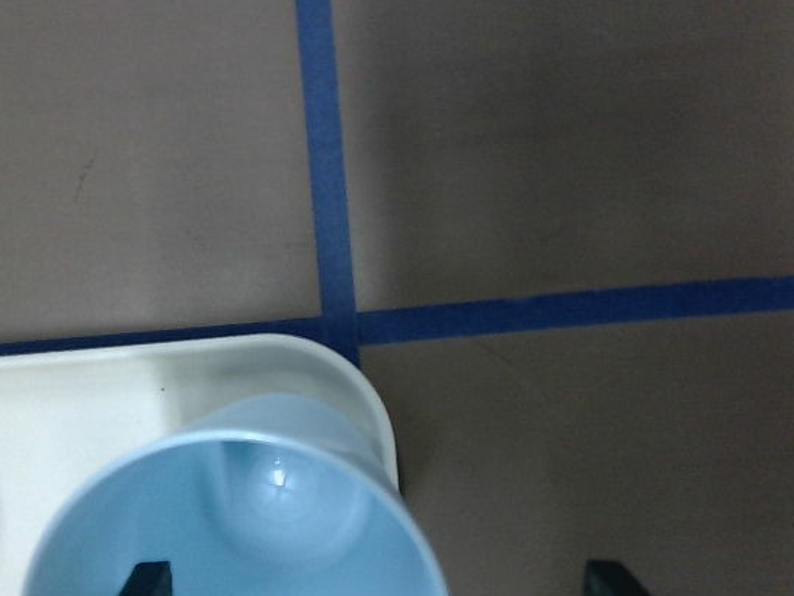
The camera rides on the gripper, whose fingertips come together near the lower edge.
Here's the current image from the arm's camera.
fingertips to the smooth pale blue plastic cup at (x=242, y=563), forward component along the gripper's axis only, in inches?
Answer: 1.2
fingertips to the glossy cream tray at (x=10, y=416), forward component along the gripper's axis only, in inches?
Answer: 1.6
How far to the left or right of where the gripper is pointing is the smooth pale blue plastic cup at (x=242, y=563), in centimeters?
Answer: 3.8 left
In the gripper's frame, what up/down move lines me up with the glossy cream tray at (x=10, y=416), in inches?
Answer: 1.1 up
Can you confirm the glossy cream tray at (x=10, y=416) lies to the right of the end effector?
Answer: no
